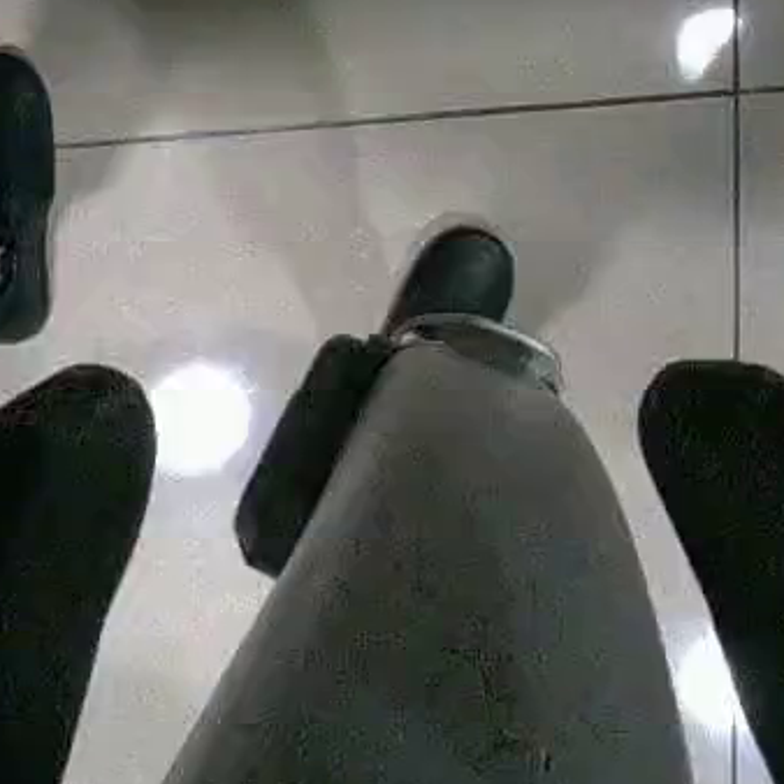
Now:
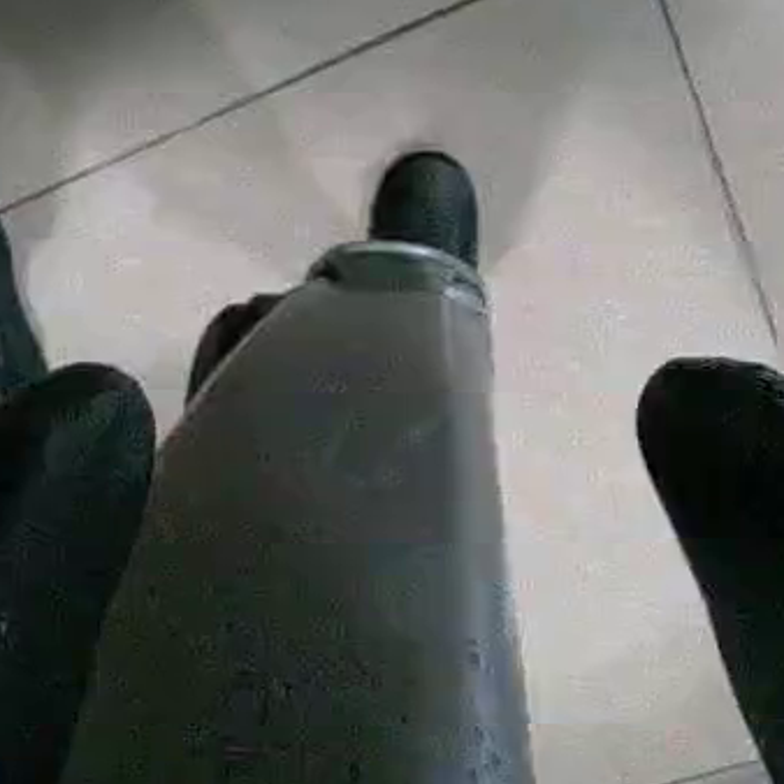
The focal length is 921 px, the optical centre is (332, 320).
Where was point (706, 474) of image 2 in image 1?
on the gripper
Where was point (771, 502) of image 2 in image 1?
on the gripper
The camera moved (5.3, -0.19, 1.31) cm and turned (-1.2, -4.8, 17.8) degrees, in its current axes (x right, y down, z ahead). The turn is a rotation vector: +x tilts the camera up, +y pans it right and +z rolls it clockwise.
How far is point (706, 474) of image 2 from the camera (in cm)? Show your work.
In image 1: it moves with the camera, so can't triangulate
Estimated depth ~ 9.1 cm
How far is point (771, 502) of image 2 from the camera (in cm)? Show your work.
In image 1: it moves with the camera, so can't triangulate
Estimated depth ~ 8.1 cm
